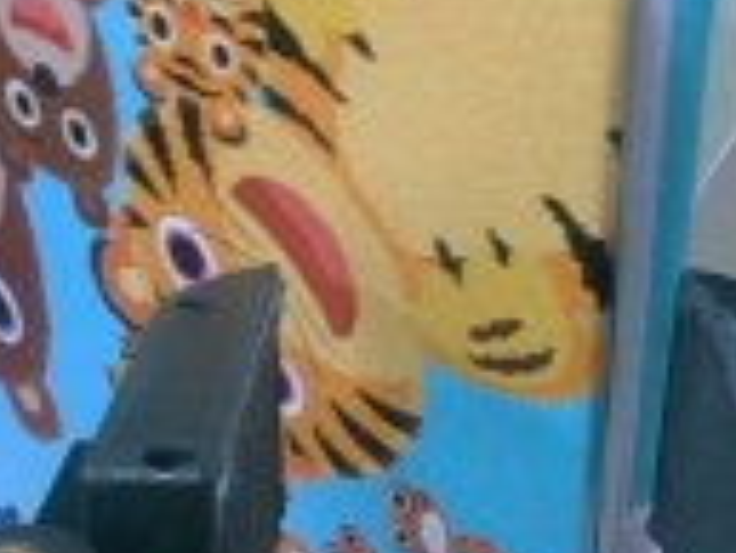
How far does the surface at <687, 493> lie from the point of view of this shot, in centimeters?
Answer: 9.4cm
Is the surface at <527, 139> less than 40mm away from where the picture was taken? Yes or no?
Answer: No
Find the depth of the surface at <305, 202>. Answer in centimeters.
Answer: 10.5cm
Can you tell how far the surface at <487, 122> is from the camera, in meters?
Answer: 0.087m
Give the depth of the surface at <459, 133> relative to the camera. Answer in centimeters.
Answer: 8.9cm
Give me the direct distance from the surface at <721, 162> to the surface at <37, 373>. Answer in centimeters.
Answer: 12.9cm
